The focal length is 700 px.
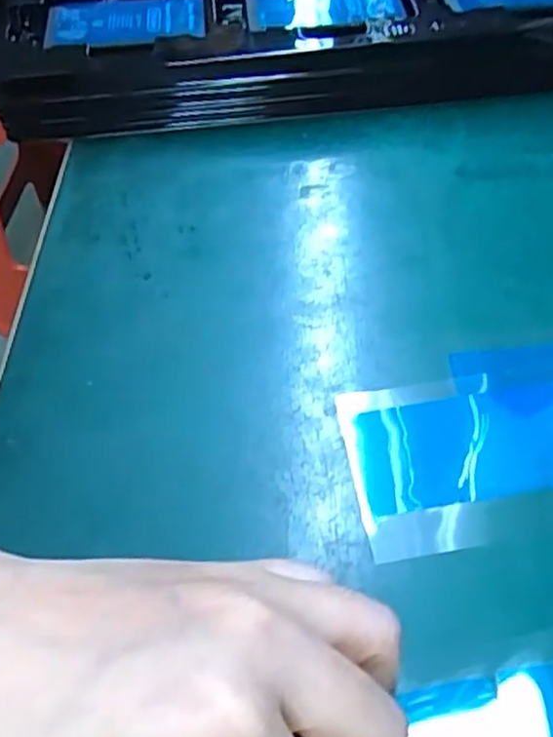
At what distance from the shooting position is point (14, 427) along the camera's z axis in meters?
0.267

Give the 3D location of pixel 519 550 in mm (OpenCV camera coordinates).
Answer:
(80, 60, 232)

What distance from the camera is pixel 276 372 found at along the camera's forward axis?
27.7cm

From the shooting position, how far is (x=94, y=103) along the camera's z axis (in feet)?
1.136

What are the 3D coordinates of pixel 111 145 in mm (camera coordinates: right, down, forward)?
(-86, -116, 358)

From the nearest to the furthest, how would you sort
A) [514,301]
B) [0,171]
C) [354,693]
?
[354,693], [514,301], [0,171]

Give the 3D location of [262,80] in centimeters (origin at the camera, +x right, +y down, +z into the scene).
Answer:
(-0.7, -14.6, 34.6)

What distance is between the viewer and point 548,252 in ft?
0.993

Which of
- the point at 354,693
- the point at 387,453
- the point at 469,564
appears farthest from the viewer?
the point at 387,453

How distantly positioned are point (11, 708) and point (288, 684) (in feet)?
0.199

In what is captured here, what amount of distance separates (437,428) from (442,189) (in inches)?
4.99

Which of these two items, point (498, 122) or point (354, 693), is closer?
point (354, 693)

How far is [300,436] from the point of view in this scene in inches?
10.23

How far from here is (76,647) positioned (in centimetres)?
16.3

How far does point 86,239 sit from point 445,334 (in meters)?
0.169

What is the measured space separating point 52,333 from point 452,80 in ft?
0.784

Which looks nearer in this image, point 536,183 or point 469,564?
point 469,564

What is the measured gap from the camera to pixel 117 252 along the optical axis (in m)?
0.315

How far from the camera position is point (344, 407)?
10.47 inches

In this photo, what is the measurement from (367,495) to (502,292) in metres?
0.109

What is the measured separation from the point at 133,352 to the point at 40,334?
39 millimetres

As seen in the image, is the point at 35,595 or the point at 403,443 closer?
the point at 35,595

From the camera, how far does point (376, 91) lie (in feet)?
1.168
